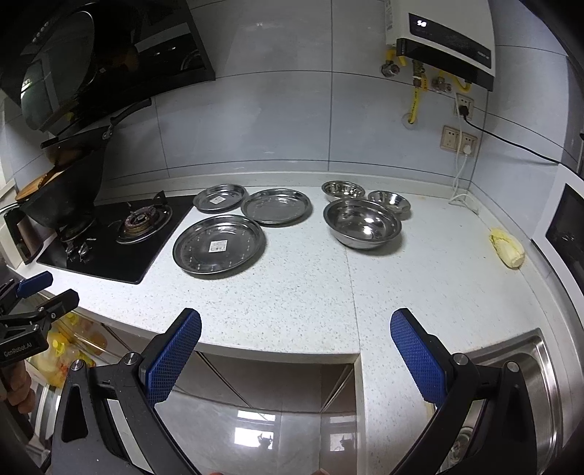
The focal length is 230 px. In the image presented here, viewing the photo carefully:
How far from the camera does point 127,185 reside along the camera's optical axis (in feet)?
2.309

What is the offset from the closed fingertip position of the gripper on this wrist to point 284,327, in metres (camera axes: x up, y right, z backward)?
(-0.087, -0.014, -0.189)

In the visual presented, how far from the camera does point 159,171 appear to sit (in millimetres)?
687

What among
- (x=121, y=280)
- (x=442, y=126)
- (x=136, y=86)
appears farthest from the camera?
(x=442, y=126)

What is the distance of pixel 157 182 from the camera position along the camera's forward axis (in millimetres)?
700

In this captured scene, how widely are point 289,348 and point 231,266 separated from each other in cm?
18.8

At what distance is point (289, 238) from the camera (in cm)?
48.9

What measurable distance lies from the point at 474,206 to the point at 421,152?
0.290 meters

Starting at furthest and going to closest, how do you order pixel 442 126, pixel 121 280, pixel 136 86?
pixel 442 126 → pixel 136 86 → pixel 121 280

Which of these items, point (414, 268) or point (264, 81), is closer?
point (414, 268)

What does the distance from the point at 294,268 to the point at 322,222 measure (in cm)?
16.9

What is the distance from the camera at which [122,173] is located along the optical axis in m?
0.681

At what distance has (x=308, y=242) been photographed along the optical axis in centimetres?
47.8

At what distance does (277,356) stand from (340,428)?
77.7 cm

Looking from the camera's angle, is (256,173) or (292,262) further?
(256,173)

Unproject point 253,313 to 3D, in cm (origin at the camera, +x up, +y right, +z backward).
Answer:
(-10.8, -6.3, -33.8)

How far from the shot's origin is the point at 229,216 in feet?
1.745

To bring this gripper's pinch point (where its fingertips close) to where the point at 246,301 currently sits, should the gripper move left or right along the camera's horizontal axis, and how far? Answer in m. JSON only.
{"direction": "left", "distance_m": 0.077}

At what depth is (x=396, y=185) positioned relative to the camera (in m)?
0.674

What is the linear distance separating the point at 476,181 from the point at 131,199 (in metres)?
1.322

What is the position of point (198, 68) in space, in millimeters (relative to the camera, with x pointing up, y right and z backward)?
(465, -249, -411)

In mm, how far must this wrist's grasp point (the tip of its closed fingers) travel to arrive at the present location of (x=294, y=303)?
232

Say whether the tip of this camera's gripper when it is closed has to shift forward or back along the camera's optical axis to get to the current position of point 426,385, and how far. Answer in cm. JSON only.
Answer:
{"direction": "back", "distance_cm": 6.6}

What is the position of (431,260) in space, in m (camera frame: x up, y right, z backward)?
(-0.035, 0.308, -0.426)

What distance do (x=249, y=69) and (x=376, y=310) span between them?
669 millimetres

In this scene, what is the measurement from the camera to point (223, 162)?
67.2 cm

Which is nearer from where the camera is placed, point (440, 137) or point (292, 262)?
point (292, 262)
